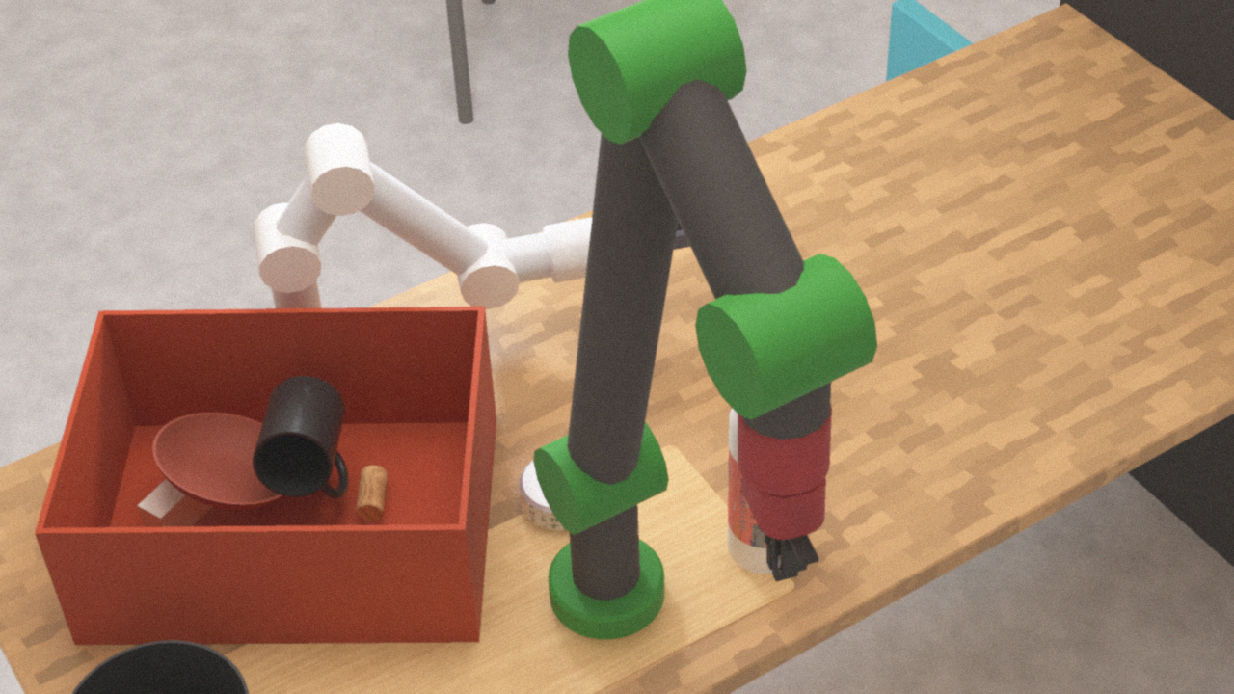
[INFO] the cylinder at (371, 493) z distance from camera (m): 2.07
[INFO] the mug at (296, 454) depth estimate (m): 2.08
[INFO] the point at (297, 493) distance from viewpoint (m): 2.02
[INFO] the point at (589, 194) vs the point at (754, 243) depth delta (m): 2.14
